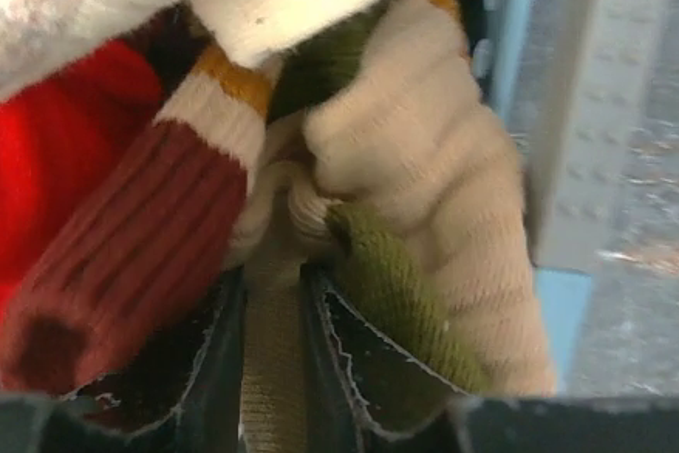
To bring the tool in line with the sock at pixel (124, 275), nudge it left.
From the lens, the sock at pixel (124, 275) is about 9.5 cm away.
